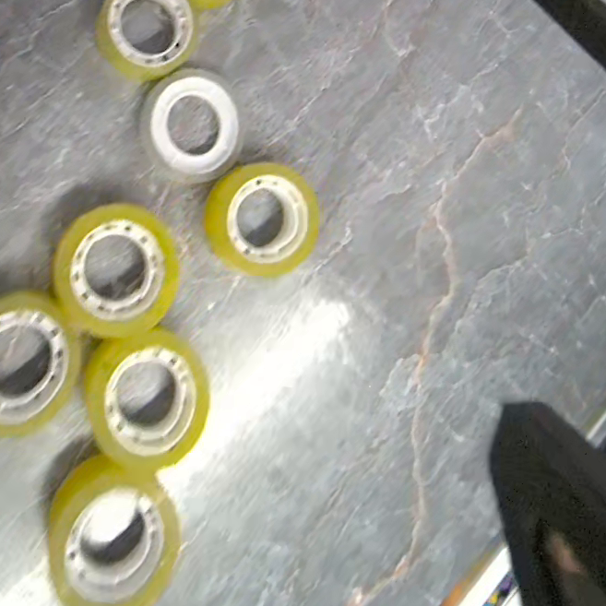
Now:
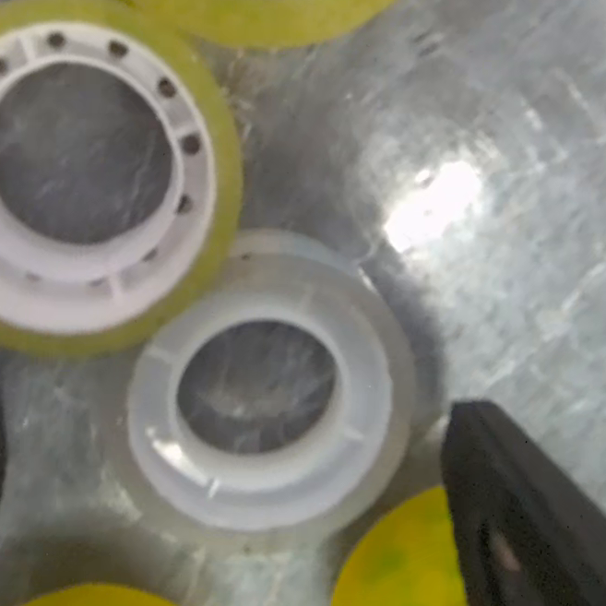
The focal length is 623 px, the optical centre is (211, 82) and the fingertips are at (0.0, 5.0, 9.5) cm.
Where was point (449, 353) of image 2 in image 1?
[257, 130]
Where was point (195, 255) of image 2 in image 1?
[179, 62]
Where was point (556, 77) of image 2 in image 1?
[289, 40]
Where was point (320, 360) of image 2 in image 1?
[215, 121]
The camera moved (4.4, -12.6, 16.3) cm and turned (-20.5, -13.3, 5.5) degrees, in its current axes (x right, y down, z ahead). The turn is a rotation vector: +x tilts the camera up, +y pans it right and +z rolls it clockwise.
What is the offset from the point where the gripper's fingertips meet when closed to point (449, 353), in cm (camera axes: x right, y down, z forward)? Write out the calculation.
Same point in image 1: (257, 130)
Lens distortion: small
Without the rotation = (257, 130) rotated by (20.5, 13.3, -5.5) degrees = (408, -114)
Parallax in y = -114 - 353 = -467 px
Pixels from centre = -114 - 82 = -196 px
Depth = (focal length · move down - pixels from centre · move ahead) / parallax = (623 · (-12.6) - (-196) · 16.3) / (-467) = (-7849.8 - (-3194.8)) / (-467) = -4655 / (-467) = 10.0 cm
Right of the camera ≈ 3.8 cm
Down from the camera ≈ 4.1 cm
From the fingertips = (right, down, depth) - fingertips = (3.8, 4.1, 10.0) - (0.0, 5.0, 9.5) = (3.8, -0.9, 0.5) cm
Between the fingers? maybe
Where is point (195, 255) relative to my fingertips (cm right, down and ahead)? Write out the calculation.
Same point in image 1: (179, 62)
Lens distortion: small
Without the rotation = (179, 62) rotated by (20.5, 13.3, -5.5) degrees = (316, -181)
Parallax in y = -181 - 255 = -436 px
Pixels from centre = -181 - 82 = -263 px
Depth = (focal length · move down - pixels from centre · move ahead) / parallax = (623 · (-12.6) - (-263) · 16.3) / (-436) = (-7849.8 - (-4286.9)) / (-436) = -3562.9 / (-436) = 8.2 cm
Right of the camera ≈ -0.2 cm
Down from the camera ≈ 2.1 cm
From the fingertips = (right, down, depth) - fingertips = (-0.2, 2.1, 8.2) - (0.0, 5.0, 9.5) = (-0.2, -2.9, -1.3) cm
Between the fingers? no
